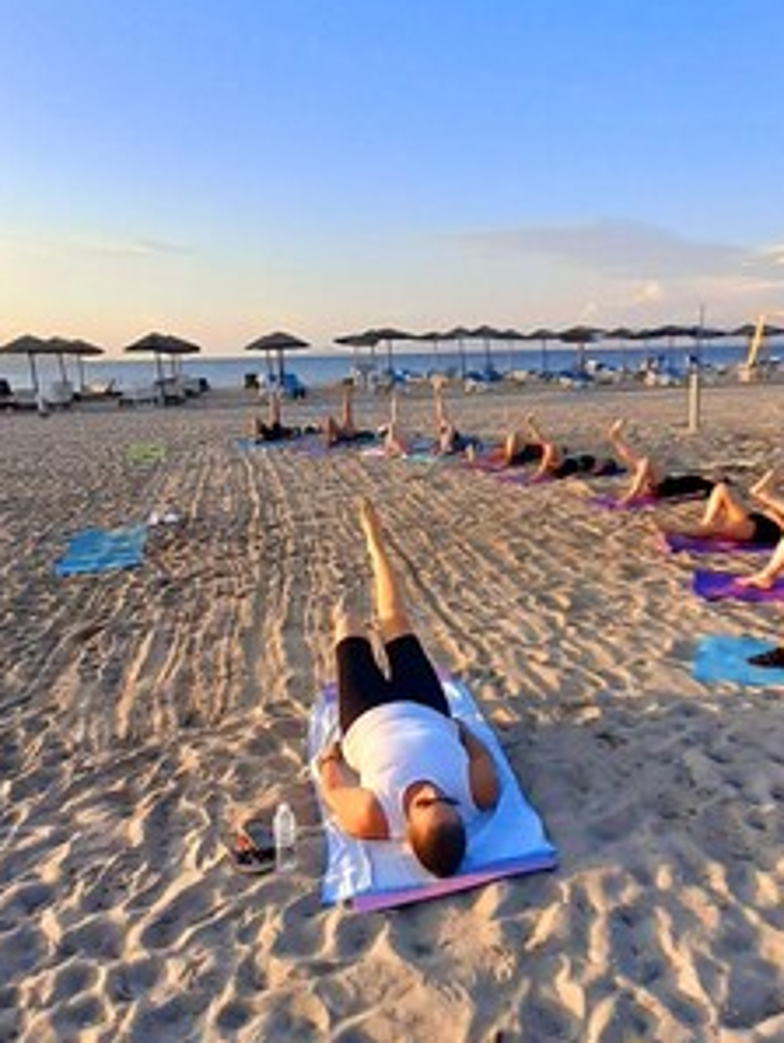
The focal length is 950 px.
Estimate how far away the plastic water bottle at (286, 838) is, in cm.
369.5
